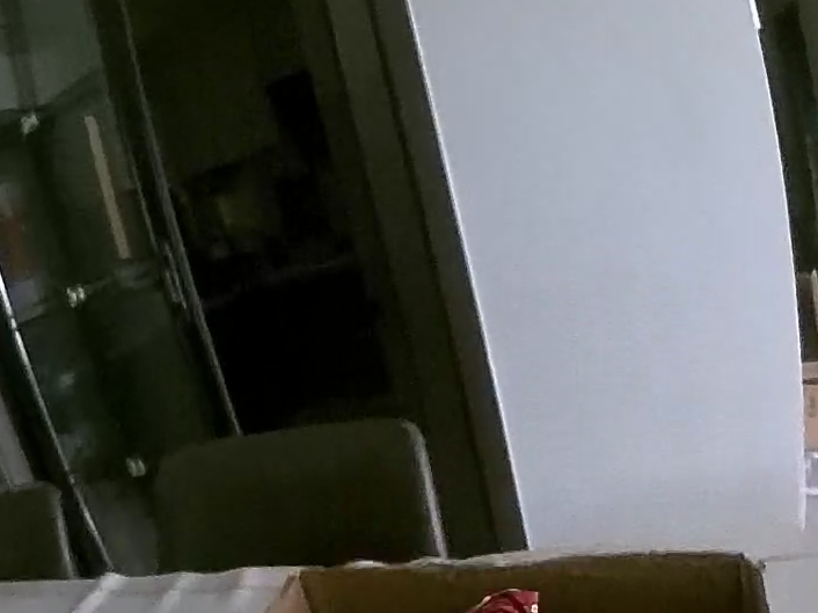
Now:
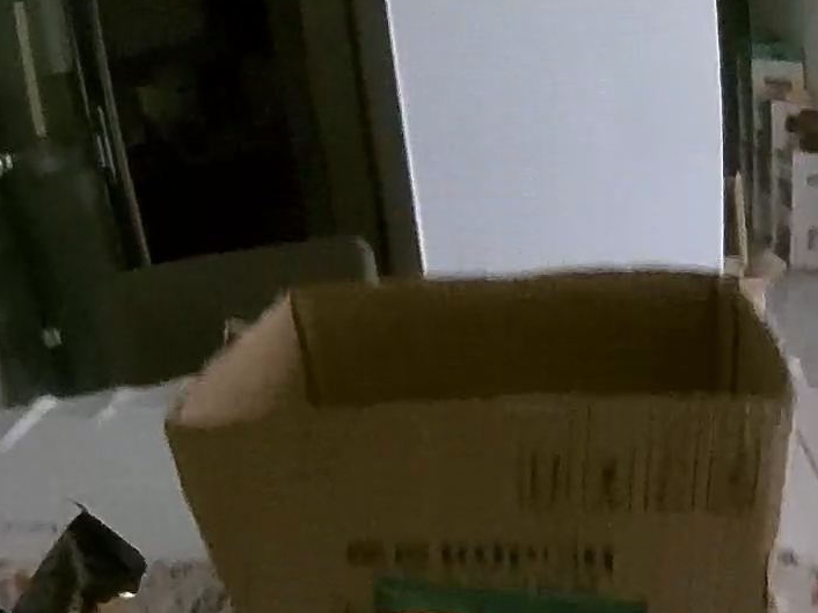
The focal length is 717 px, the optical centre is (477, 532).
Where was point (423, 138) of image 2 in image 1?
[488, 266]
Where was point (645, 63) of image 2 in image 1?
[707, 171]
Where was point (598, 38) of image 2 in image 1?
[656, 149]
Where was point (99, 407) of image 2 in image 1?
[162, 590]
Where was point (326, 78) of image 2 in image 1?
[387, 202]
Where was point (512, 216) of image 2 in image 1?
[584, 342]
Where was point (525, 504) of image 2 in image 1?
out of view
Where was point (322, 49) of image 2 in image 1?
[381, 172]
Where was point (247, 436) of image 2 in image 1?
out of view
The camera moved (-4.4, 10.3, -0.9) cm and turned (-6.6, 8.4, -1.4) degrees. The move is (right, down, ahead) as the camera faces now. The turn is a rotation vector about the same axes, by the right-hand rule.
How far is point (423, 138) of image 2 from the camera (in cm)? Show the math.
Same point in image 1: (488, 266)
Lens distortion: too large to triangulate
Estimated depth ≈ 118.7 cm
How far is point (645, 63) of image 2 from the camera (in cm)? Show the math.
Same point in image 1: (707, 171)
Lens distortion: too large to triangulate
Estimated depth ≈ 106.0 cm
